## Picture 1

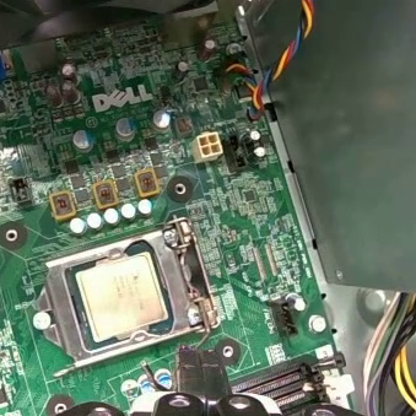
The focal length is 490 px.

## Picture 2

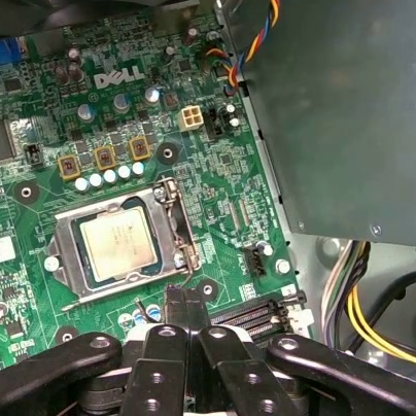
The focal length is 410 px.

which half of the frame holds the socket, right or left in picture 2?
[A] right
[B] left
B
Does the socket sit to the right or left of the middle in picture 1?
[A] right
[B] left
B
